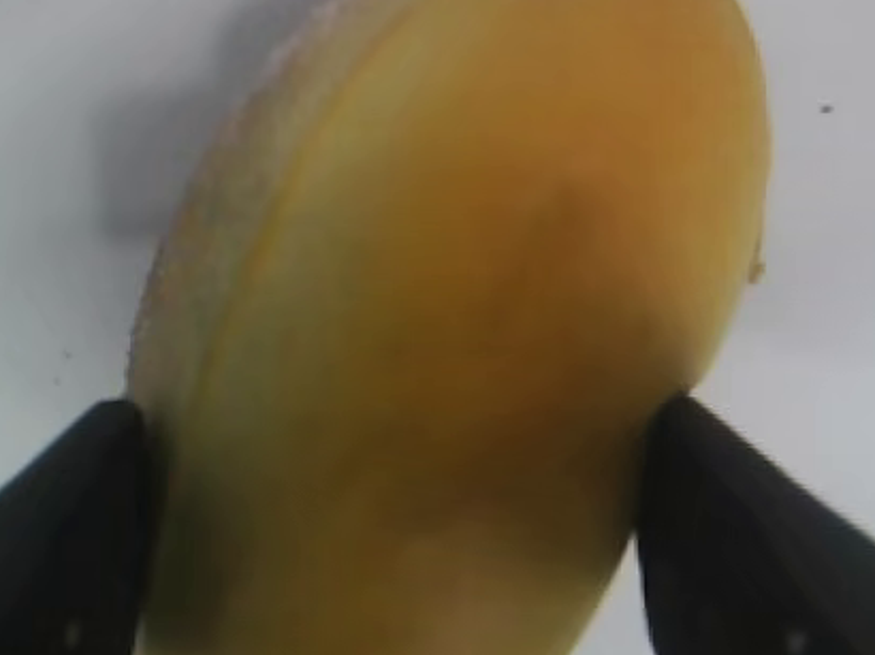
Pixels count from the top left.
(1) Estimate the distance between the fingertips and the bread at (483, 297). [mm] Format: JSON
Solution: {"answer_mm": 32}
